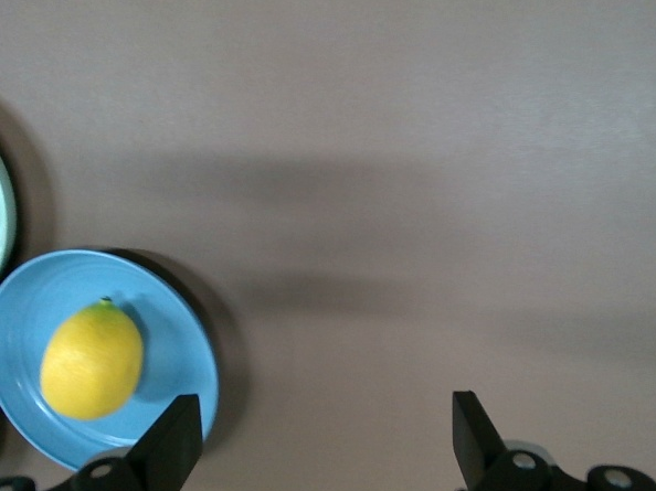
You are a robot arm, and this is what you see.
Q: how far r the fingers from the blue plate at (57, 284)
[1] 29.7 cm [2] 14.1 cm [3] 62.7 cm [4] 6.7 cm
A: [1] 29.7 cm
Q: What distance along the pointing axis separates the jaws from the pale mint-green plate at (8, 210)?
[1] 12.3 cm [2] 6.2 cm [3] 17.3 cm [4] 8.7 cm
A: [3] 17.3 cm
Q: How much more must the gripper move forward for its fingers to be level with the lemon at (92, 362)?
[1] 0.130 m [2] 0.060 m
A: [1] 0.130 m
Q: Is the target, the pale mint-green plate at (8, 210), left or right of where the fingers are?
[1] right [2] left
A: [2] left
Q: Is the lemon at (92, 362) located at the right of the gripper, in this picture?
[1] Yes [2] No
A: [2] No
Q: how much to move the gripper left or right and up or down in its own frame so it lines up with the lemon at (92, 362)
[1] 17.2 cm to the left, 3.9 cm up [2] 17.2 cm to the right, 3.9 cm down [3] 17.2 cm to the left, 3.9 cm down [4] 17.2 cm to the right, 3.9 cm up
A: [3] 17.2 cm to the left, 3.9 cm down
